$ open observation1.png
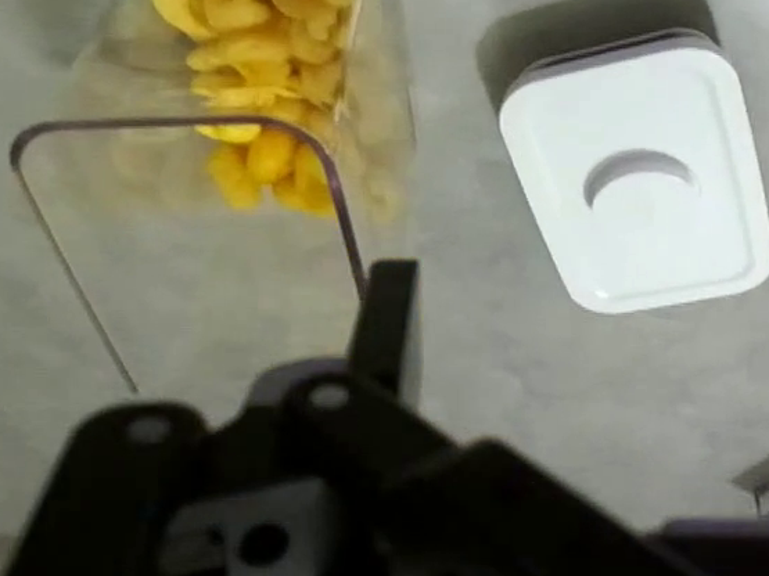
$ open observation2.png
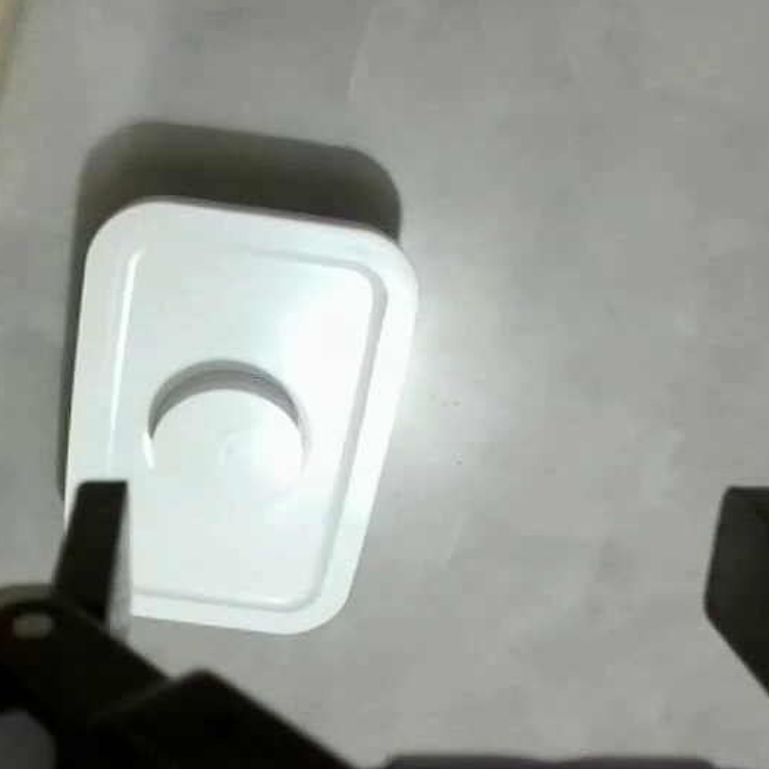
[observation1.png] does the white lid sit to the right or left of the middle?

right

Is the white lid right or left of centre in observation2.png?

left

